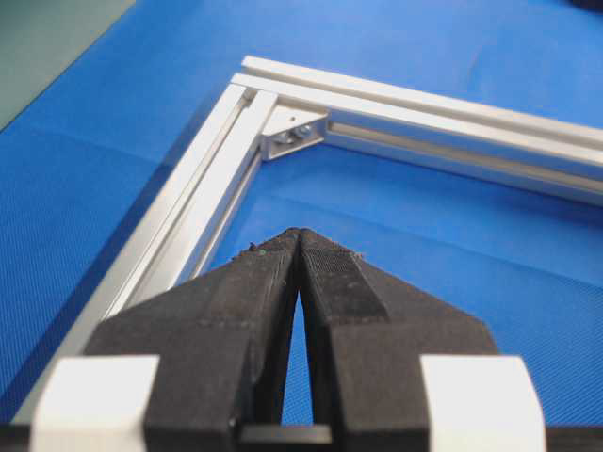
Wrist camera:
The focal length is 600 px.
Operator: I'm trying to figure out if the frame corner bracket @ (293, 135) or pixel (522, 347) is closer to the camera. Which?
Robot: pixel (522, 347)
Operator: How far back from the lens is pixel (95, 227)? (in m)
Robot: 0.301m
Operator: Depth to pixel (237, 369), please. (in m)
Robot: 0.068m
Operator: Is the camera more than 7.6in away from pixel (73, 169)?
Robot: yes
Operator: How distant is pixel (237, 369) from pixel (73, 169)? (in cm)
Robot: 28.8cm
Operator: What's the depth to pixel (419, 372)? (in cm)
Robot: 6.7cm
